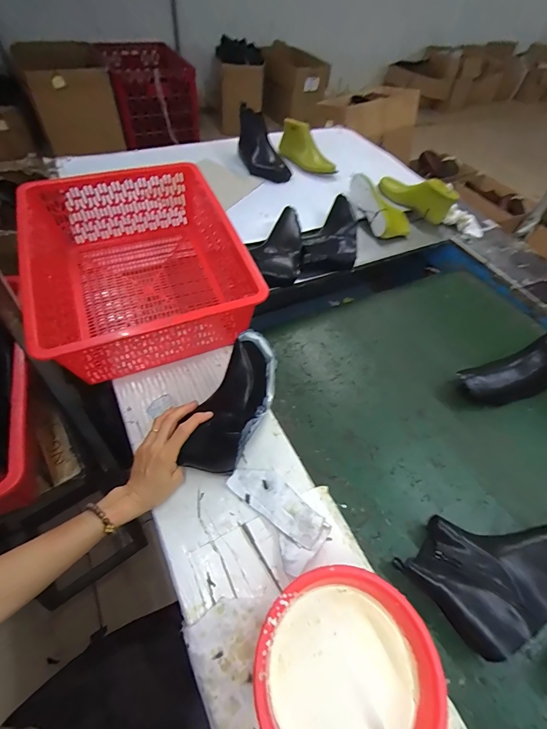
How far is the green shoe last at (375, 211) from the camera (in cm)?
101.4
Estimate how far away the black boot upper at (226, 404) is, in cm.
55.1
